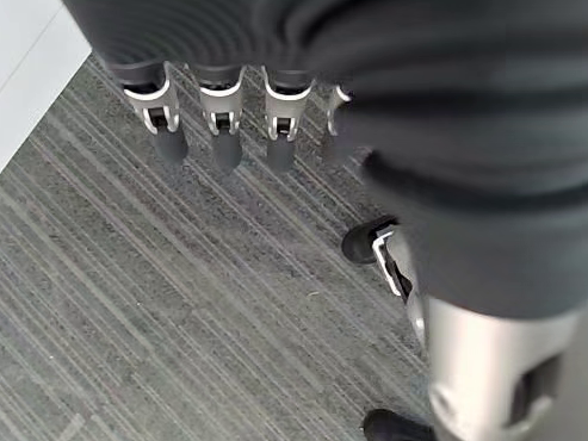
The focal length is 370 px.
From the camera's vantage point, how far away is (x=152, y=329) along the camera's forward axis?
63.8 centimetres

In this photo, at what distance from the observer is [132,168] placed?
0.624m

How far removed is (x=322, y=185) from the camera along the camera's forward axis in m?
0.575

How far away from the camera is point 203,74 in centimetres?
15.4

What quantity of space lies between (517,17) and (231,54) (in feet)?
0.168

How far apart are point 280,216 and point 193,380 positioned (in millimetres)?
324

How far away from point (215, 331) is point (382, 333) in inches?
10.76

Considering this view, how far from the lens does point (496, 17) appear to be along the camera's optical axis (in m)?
0.054

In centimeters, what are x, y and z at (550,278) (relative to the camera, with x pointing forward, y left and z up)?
(7.7, -5.2, -1.2)

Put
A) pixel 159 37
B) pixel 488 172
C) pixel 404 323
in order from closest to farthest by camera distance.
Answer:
pixel 488 172, pixel 159 37, pixel 404 323

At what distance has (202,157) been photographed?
604 millimetres

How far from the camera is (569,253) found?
72 mm

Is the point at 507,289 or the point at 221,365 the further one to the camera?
the point at 221,365

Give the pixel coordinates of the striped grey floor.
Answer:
(135, 312)

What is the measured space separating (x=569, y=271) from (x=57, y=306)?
2.547 ft

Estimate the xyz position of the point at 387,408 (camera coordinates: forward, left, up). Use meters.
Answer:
(0.582, -0.145, -0.295)

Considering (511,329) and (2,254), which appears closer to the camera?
(511,329)

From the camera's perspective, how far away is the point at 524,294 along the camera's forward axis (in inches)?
3.22
